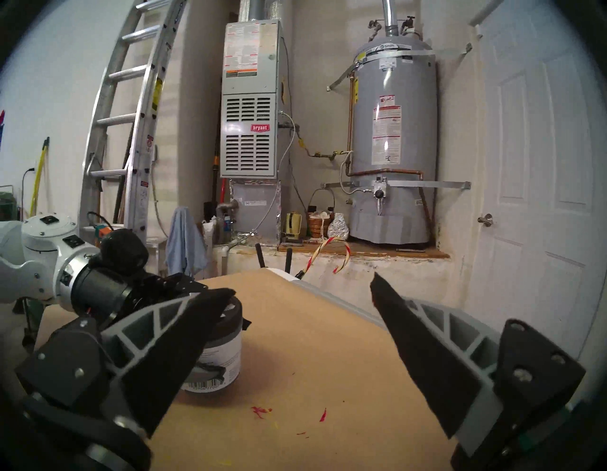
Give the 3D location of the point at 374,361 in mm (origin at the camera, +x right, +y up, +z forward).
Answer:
(93, -165, 273)

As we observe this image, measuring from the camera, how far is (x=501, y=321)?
95.8cm

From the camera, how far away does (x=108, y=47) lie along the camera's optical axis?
4.411ft

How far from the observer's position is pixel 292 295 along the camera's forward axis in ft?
1.465

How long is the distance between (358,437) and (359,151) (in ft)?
5.468

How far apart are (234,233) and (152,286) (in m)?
1.447

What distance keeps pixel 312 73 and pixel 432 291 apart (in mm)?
2049

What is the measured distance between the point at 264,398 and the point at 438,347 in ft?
0.714

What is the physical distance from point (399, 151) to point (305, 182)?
877 millimetres

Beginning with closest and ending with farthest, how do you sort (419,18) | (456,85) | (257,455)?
(257,455) < (456,85) < (419,18)

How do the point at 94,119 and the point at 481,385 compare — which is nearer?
the point at 481,385

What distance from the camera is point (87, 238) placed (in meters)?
1.122

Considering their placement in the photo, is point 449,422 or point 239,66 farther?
point 239,66

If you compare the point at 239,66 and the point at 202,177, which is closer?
the point at 239,66

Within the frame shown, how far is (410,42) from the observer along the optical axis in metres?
1.333

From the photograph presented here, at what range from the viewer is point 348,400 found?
216 millimetres

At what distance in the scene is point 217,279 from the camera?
1.642 feet

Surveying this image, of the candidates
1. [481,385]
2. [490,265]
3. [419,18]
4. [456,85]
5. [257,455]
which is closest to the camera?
[481,385]

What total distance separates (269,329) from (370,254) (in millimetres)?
1211

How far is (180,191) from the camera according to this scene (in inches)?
56.95

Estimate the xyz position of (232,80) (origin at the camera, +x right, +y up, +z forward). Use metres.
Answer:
(-0.418, 0.921, 1.325)

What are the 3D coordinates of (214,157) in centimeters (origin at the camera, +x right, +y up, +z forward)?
(-69.3, 58.9, 182.8)

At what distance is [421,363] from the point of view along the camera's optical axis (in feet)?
0.237
